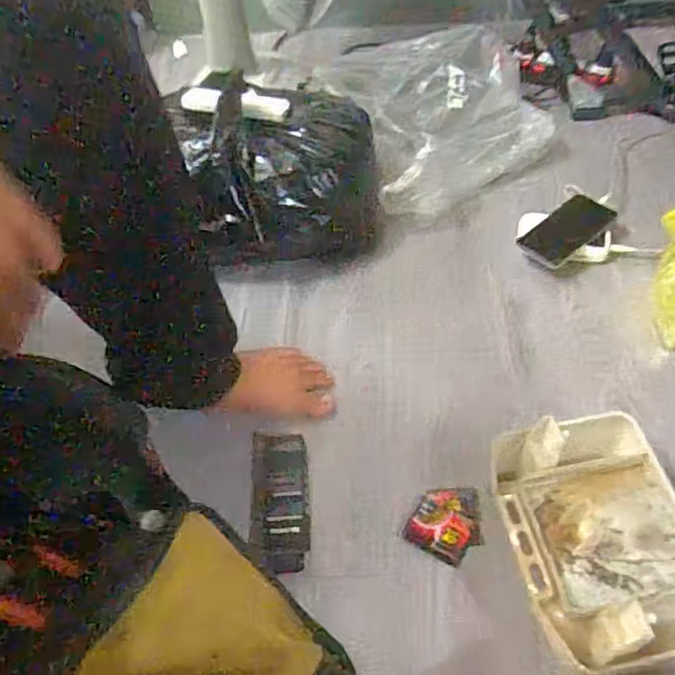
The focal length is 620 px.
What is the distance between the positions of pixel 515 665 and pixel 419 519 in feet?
0.571

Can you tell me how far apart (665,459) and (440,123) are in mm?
641

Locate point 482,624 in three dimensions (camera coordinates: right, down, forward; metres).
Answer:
(0.147, 0.291, 0.604)

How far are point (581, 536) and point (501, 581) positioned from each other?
101mm

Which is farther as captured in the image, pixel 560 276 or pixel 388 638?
pixel 560 276

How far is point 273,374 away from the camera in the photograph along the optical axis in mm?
773

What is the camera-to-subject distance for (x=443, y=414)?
764 millimetres

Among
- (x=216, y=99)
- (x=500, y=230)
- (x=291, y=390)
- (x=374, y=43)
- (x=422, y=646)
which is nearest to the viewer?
(x=422, y=646)

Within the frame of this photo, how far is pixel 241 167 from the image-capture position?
34.98 inches

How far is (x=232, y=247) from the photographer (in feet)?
2.896

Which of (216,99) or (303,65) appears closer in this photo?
(216,99)

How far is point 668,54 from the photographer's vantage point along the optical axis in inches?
46.52

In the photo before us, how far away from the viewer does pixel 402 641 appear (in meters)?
0.600

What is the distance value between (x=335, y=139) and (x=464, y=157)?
0.241 meters

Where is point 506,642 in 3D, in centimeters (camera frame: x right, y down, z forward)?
(16.8, 30.2, 58.6)

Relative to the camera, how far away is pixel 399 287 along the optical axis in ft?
2.890

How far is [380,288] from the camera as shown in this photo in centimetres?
88.2

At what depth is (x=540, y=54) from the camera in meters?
1.264

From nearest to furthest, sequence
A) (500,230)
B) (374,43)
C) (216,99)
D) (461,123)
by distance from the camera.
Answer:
(216,99) < (500,230) < (461,123) < (374,43)

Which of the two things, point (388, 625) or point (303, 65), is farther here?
point (303, 65)

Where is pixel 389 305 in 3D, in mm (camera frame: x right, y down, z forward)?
(74, -44, 874)

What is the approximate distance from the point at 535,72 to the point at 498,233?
0.499 metres

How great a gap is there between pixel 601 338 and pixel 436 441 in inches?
11.14
